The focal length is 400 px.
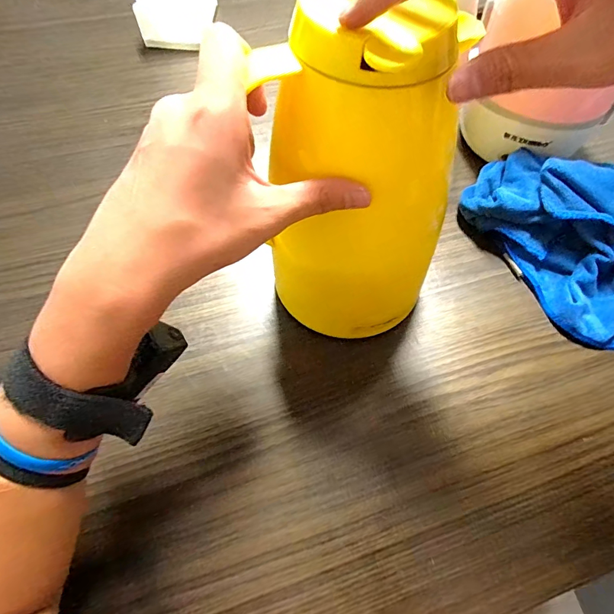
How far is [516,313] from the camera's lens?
40.5 centimetres

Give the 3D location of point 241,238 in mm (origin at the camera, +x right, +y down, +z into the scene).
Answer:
(-35, -37, 221)

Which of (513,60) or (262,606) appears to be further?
(262,606)

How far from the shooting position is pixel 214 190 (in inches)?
8.13

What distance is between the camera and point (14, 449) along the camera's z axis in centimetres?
21.9

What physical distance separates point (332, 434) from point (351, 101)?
0.27 m

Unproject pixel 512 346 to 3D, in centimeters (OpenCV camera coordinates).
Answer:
(20.3, 3.9, 38.8)

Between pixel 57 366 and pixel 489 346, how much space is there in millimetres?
351

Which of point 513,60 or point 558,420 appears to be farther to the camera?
point 558,420

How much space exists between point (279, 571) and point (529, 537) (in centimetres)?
19.7

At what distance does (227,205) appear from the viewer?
212 millimetres

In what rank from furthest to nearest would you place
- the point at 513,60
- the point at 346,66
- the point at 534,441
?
the point at 534,441 > the point at 346,66 > the point at 513,60

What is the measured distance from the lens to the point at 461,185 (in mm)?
489

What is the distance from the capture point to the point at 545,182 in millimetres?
403

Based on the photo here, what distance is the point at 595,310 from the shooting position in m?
0.40

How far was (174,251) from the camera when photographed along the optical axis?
0.667ft

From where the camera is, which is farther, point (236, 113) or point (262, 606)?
point (262, 606)

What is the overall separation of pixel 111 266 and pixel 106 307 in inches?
0.77

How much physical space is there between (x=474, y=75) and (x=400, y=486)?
0.30 m

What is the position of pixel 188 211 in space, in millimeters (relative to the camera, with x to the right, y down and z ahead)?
(-58, -47, 204)

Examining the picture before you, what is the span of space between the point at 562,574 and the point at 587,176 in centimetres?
36.0

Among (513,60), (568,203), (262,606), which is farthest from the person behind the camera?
(568,203)

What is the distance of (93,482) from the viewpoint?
1.000 ft
